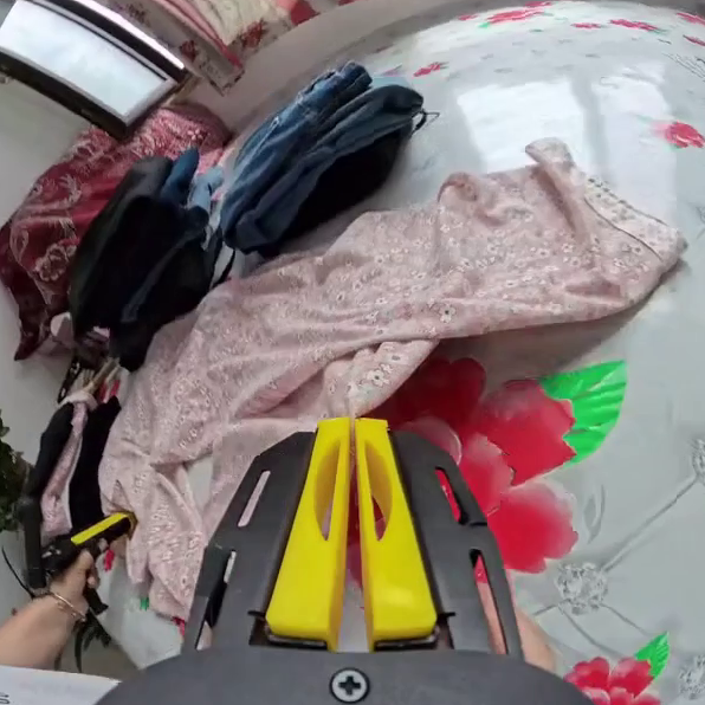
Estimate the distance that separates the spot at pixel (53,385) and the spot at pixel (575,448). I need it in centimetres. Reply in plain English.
It's about 144.4 centimeters.
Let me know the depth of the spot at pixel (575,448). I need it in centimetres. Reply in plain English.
15.8 centimeters, roughly.
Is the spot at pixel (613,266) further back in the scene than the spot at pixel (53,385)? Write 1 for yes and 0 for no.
0
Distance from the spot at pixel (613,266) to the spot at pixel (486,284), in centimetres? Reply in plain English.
approx 9.0 centimeters
